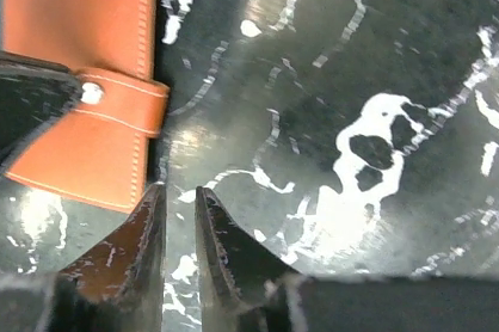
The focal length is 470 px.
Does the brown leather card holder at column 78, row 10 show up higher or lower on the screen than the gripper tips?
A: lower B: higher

B

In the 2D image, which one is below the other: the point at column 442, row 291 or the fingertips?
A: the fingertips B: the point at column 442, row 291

B

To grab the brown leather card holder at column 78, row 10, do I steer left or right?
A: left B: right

A

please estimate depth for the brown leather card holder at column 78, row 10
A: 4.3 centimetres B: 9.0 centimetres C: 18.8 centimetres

C

